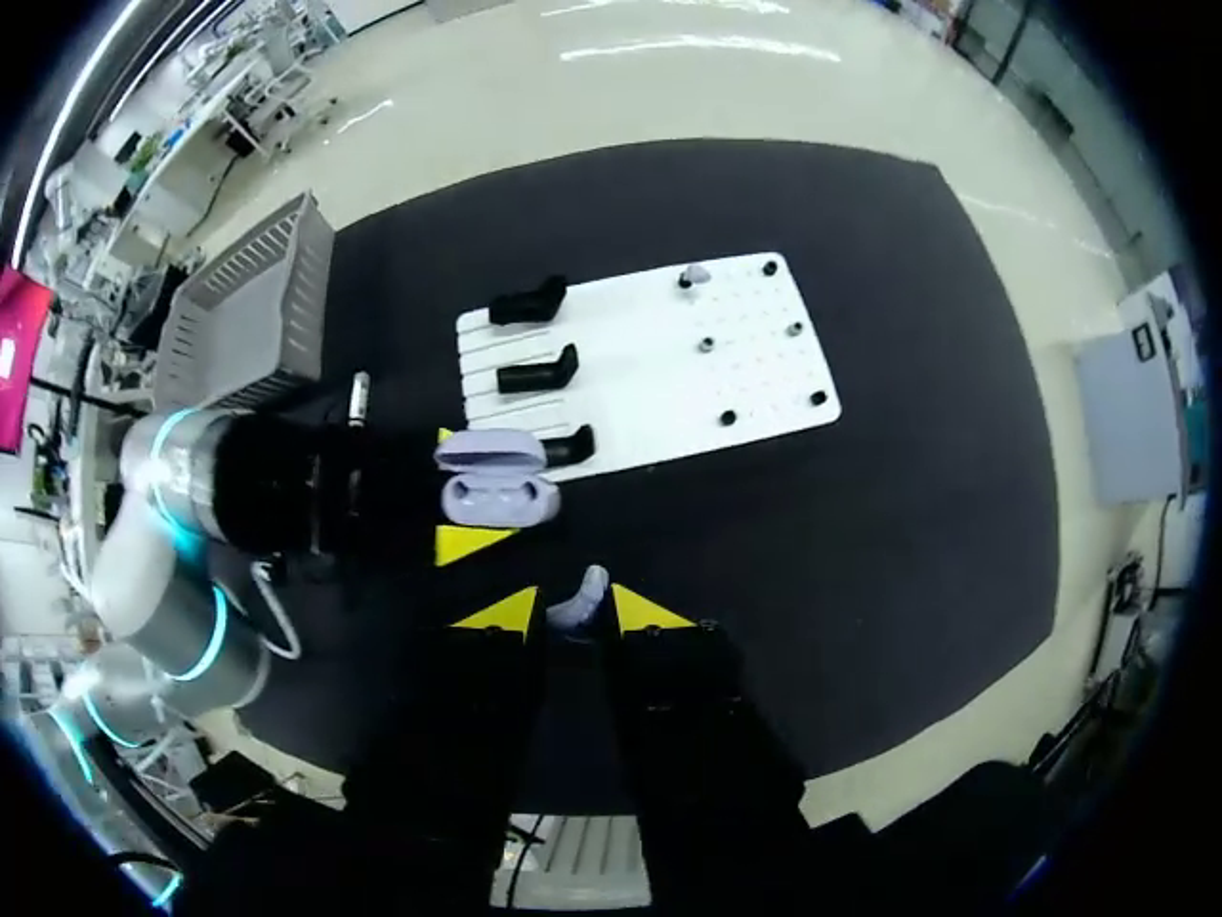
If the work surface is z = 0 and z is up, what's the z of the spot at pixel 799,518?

~0.0 cm

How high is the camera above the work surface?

~30.2 cm

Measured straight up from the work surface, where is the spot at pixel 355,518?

~13.1 cm

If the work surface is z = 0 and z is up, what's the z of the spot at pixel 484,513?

~13.5 cm

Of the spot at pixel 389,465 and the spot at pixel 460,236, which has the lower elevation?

the spot at pixel 460,236

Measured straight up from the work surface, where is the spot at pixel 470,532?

~13.1 cm

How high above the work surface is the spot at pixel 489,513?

~13.5 cm

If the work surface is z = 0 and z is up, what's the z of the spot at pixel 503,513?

~13.5 cm

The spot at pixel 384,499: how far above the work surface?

~12.8 cm

